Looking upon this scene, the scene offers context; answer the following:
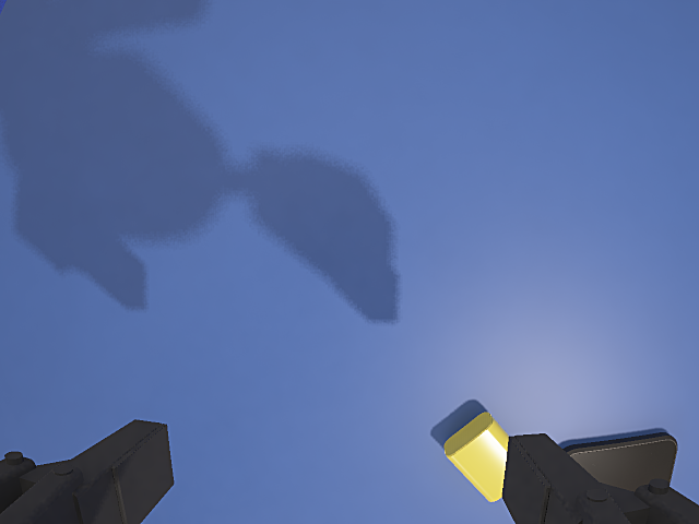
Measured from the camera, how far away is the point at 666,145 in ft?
0.613

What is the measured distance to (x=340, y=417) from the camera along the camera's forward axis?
0.673ft

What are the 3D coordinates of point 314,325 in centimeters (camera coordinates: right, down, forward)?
(-1.6, 2.8, 20.4)

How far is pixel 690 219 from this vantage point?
7.38 inches

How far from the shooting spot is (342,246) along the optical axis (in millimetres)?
202

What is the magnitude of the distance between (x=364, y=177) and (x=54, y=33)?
0.204 meters

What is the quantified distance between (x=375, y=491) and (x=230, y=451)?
7.3cm

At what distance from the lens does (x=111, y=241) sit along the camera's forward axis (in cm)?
21.1

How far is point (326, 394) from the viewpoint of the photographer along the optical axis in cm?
20.5

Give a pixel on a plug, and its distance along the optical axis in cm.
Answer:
(481, 454), 18.3 cm

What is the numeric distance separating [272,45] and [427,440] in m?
0.199

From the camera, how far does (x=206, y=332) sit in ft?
0.683

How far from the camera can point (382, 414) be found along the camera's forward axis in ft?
0.668

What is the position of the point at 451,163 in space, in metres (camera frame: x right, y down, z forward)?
(0.044, -0.043, 0.196)
